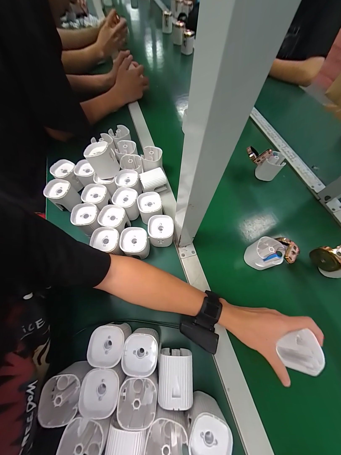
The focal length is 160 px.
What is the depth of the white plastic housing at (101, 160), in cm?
37.7
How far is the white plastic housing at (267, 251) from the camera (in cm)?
35.5
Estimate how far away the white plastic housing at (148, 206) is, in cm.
39.2
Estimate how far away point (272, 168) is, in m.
0.446
